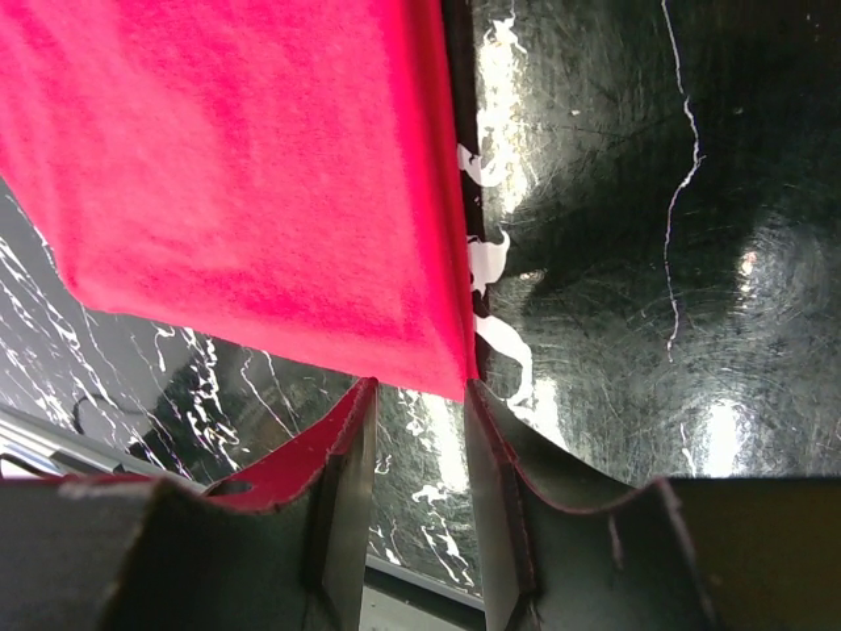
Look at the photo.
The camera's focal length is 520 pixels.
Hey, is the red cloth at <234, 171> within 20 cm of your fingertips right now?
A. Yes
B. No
A. Yes
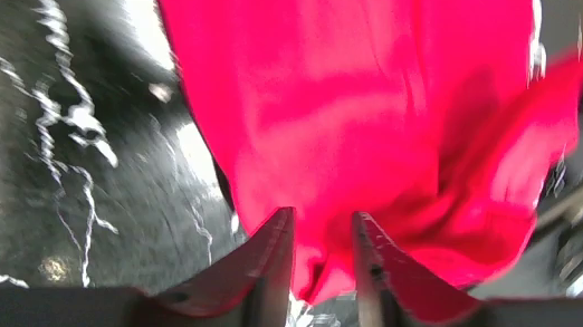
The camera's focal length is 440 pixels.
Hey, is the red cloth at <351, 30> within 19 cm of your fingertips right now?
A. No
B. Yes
B. Yes
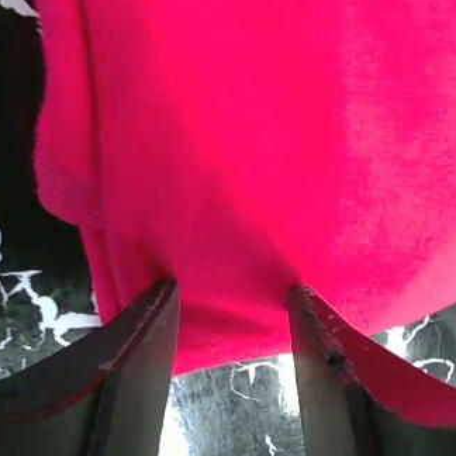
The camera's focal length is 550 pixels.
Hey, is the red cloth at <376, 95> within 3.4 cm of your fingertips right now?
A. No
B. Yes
A. No
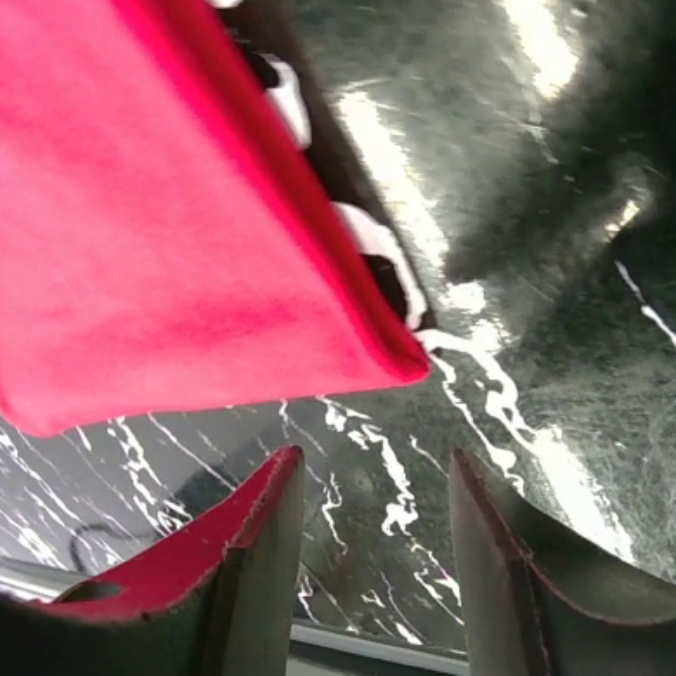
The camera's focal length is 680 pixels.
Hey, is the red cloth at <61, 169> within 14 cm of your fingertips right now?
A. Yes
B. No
A. Yes
